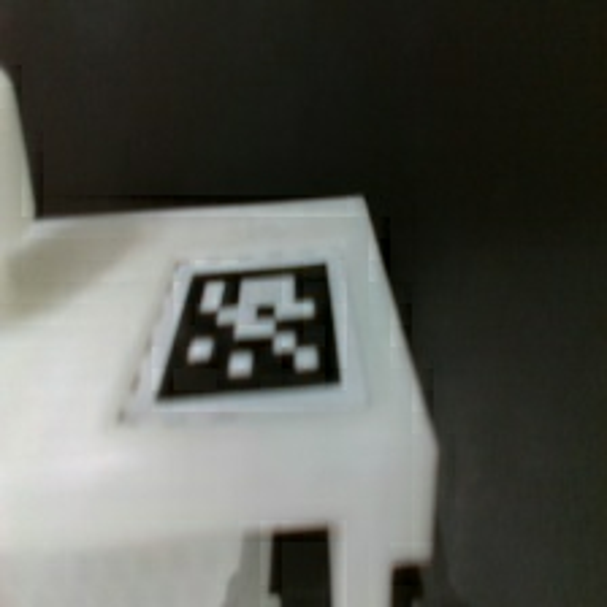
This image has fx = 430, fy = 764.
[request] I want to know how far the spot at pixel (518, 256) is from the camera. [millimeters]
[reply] It's about 90mm away.
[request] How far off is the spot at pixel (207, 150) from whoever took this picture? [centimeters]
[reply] That's 8.5cm.
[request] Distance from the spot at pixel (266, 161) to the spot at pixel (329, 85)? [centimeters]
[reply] It's about 1.5cm.
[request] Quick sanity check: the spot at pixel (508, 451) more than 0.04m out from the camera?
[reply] yep
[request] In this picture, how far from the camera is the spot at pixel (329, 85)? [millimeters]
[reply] Estimated at 83mm.
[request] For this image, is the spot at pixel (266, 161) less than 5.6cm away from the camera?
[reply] nope
